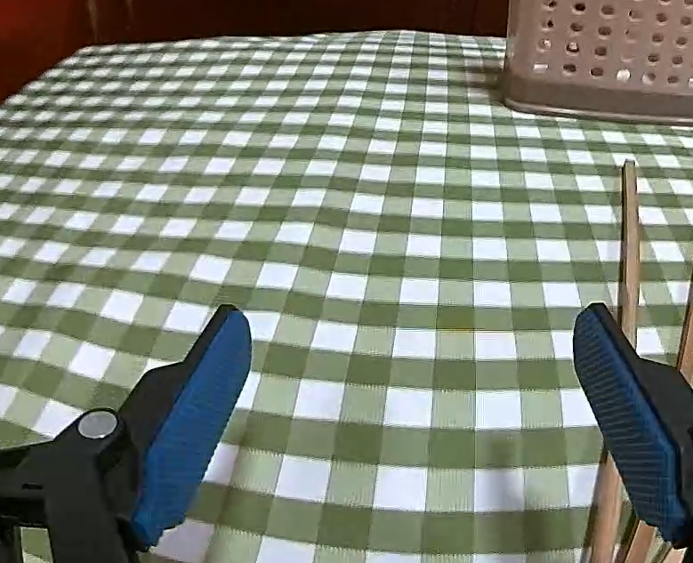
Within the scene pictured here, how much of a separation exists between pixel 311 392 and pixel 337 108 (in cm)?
22.0

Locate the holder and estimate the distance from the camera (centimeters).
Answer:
(627, 18), 27.7 centimeters

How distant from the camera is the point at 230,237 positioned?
0.247 metres

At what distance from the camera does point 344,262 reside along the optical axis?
23.3cm

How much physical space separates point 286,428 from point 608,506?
10.2 centimetres

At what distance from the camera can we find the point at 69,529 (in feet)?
0.204

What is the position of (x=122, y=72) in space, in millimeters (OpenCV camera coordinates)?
(-196, -168, 417)

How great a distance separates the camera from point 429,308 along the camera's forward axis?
8.32 inches

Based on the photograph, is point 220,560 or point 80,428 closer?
point 80,428

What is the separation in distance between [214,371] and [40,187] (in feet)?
0.811

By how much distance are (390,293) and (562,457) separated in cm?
9.4

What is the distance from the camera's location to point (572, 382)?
0.178 m

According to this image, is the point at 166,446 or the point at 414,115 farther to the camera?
the point at 414,115

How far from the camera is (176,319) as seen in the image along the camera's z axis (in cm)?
20.8

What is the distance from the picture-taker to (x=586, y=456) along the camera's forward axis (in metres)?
0.157

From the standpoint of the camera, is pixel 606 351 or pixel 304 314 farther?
pixel 304 314

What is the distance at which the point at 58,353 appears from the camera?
192mm

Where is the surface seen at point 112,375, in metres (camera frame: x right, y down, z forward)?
(-0.086, 0.037, 0.187)

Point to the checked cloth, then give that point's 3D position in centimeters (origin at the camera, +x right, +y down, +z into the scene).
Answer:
(236,180), at (-5.9, -5.2, 28.5)
